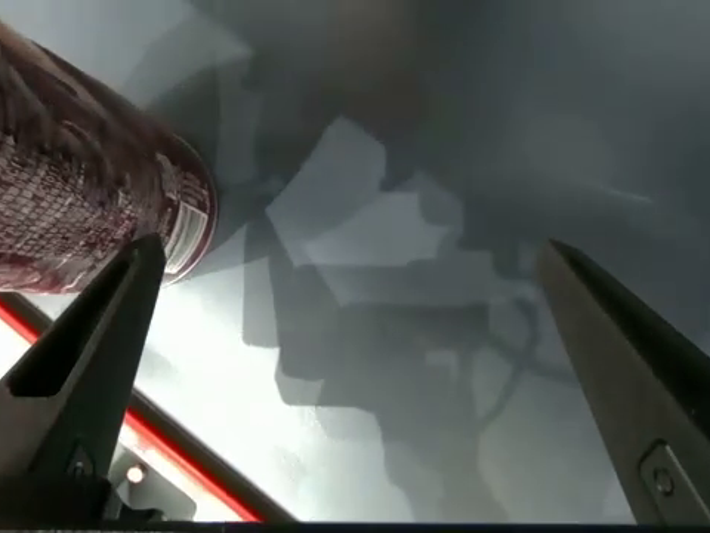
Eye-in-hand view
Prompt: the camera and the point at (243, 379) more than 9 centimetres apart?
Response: yes

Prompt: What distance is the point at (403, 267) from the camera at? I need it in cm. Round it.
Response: 21 centimetres

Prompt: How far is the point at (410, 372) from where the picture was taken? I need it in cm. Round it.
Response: 20 centimetres

